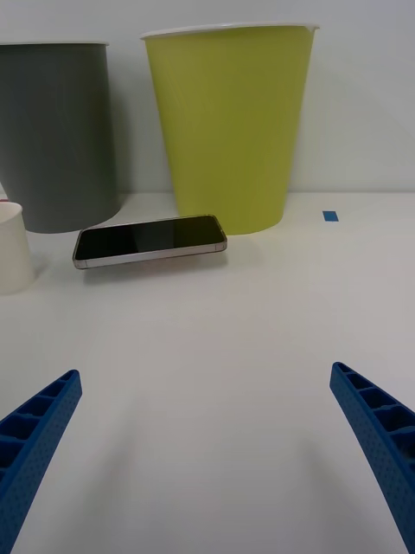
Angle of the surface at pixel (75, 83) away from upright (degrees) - 11 degrees
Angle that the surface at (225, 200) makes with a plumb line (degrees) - 5 degrees
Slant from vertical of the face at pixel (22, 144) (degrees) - 6 degrees
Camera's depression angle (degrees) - 33 degrees
